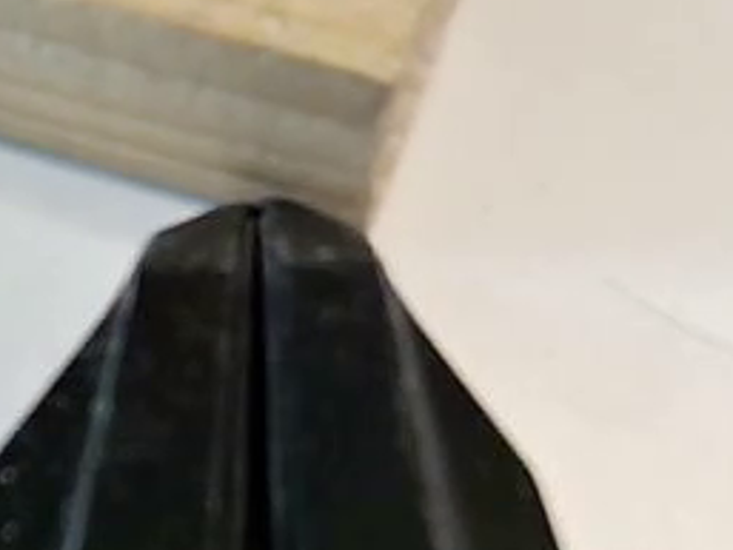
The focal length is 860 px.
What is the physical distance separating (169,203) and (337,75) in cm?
2.9

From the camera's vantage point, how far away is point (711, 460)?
0.298 ft

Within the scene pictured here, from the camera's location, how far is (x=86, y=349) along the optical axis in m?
0.082

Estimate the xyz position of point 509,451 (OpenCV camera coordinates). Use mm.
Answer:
(12, 15, 79)

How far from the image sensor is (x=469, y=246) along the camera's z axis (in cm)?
9.6

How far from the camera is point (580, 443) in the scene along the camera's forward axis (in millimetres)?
89

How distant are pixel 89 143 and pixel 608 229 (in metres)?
0.060

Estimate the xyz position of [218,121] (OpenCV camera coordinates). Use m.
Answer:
(-0.016, -0.017, 0.091)

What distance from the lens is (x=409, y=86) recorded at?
0.091 m

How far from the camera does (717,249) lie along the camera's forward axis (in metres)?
0.102

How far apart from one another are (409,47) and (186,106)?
24mm

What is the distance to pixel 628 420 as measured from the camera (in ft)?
0.299

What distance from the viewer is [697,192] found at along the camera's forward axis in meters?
0.105

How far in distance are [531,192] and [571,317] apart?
0.59 inches

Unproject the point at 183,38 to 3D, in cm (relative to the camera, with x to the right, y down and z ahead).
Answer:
(-1.8, -2.4, 8.3)

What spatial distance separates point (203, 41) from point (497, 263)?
1.53 inches

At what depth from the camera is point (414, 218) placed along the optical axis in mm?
99
